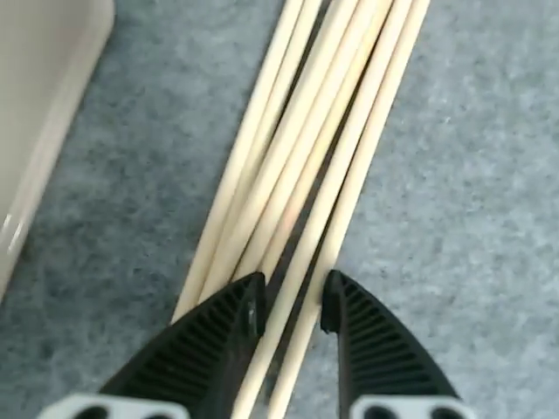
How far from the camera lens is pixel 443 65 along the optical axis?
0.130 m

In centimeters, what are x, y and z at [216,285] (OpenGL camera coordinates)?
(-2.3, -2.4, -12.4)

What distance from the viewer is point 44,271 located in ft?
0.420

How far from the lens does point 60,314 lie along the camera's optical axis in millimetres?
127

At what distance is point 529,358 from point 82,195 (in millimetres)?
151

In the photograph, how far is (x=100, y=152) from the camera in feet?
0.429

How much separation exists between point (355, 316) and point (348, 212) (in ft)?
0.116

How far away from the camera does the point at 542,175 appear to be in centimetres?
12.6

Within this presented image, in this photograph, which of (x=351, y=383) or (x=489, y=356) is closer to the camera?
(x=351, y=383)

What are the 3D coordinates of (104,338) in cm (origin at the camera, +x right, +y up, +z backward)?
(-5.9, -4.1, -12.6)

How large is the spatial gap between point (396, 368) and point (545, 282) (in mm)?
70

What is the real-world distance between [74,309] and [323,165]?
0.092 meters

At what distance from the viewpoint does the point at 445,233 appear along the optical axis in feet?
0.412

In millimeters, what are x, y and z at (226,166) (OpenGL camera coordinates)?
(-21, 14, -127)

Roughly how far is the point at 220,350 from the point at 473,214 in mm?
88

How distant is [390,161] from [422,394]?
0.073 m

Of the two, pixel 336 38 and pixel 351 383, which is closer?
pixel 351 383

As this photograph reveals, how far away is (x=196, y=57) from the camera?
13.3 centimetres

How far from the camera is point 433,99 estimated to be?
129mm

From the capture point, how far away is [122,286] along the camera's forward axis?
127mm

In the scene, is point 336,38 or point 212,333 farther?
point 336,38
